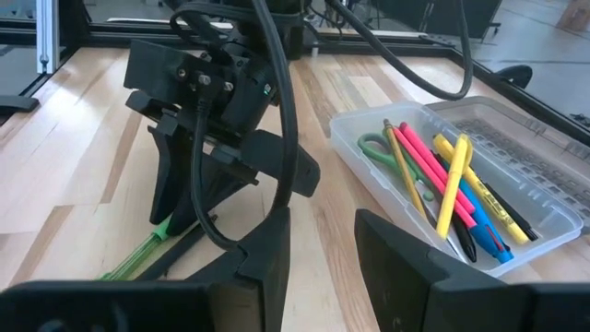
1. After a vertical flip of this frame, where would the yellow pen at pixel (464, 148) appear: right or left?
Right
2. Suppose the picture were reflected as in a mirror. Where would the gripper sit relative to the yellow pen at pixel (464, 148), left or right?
Right
